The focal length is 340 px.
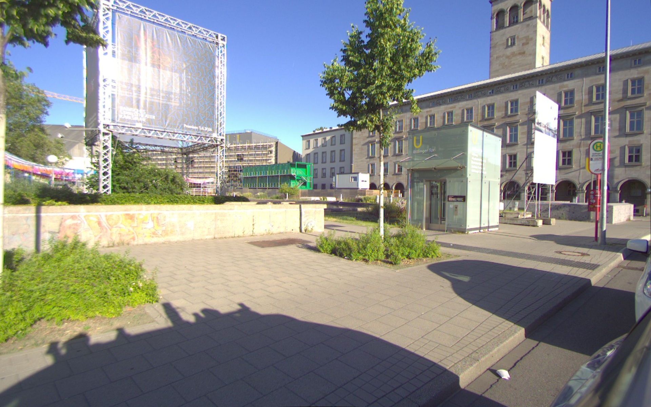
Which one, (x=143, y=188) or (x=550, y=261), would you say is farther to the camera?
(x=143, y=188)

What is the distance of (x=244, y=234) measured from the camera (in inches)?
396

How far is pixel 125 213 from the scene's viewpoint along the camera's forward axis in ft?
26.1

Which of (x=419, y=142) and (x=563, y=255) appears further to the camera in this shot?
(x=419, y=142)

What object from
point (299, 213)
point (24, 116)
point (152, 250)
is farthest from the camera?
point (24, 116)

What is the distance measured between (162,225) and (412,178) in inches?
416

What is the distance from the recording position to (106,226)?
7.71 meters

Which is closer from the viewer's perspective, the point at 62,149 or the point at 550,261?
the point at 550,261

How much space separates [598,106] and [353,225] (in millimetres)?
48798

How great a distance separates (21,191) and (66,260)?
364 inches

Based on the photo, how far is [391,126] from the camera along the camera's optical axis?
8125mm

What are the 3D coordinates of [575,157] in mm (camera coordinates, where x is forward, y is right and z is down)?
(47064, 35576, -5691)

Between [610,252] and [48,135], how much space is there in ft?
285

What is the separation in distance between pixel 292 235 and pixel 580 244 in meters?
8.83

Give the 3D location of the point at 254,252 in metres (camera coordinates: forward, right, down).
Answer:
(7.49, -1.49, 1.13)

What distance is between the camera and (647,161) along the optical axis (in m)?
41.7

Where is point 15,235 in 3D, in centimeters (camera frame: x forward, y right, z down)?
(669, -607, 69)

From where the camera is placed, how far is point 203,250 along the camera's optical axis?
300 inches

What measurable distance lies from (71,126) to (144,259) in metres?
10.3

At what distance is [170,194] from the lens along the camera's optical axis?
1420 centimetres

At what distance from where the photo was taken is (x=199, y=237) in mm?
9143

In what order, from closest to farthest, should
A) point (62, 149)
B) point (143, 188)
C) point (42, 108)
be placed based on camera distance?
point (143, 188), point (42, 108), point (62, 149)

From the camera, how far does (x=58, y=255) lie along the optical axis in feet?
15.0
